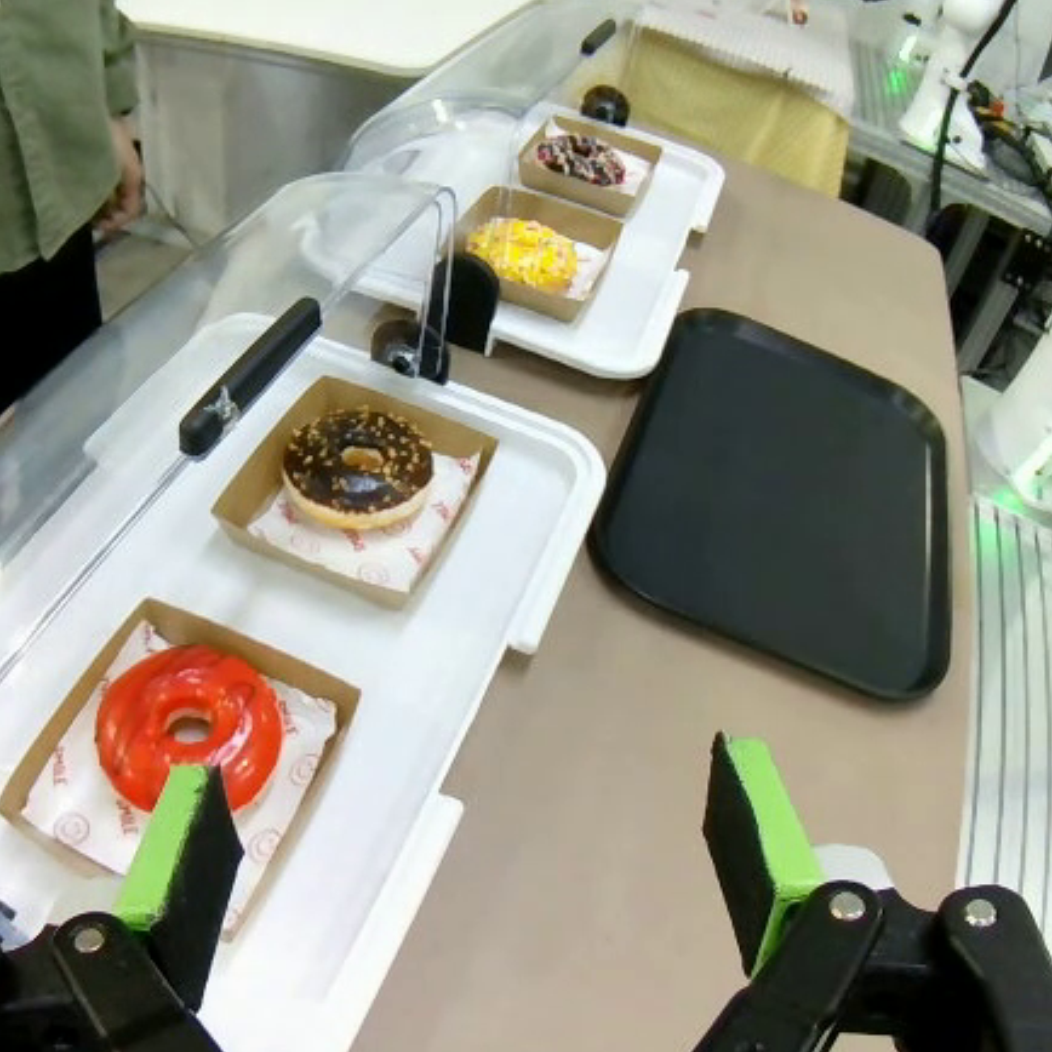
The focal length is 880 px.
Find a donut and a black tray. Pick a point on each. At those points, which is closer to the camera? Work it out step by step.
Donut: pixel (190, 682), depth ~ 41.5 cm
Black tray: pixel (772, 512), depth ~ 58.9 cm
Depths: 41.5 < 58.9
Closer to the camera: donut
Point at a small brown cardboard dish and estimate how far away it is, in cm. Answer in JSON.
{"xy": [260, 481], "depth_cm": 52.9}
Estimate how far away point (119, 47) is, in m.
0.73
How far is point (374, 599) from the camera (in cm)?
49.4
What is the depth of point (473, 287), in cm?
61.8
